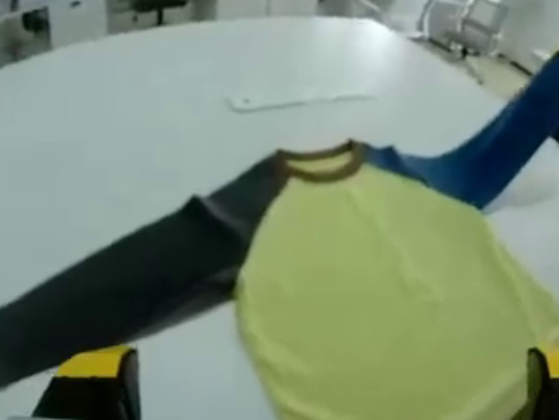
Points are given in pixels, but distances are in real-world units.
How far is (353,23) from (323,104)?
715mm

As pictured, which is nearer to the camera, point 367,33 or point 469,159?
point 469,159

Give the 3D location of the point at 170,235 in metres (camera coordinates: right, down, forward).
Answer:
(-0.123, 0.028, 0.373)

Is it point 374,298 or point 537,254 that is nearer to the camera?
point 374,298

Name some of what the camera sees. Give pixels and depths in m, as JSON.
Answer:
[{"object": "flat white strip", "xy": [293, 96], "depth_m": 0.629}]

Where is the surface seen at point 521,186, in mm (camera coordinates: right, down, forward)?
(424, -42, 498)

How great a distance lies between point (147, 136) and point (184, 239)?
0.744ft

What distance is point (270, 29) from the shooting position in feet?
3.073

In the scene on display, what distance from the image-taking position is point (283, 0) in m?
2.205

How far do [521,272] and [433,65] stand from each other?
0.758 m

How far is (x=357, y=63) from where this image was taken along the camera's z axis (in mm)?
800

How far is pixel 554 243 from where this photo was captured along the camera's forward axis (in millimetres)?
404

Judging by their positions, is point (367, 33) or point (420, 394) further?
point (367, 33)

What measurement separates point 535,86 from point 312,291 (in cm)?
43.8

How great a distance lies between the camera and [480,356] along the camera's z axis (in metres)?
0.284

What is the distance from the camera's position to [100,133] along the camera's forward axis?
1.666ft

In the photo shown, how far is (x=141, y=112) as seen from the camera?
0.556 meters

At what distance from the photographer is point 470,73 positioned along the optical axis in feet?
10.344
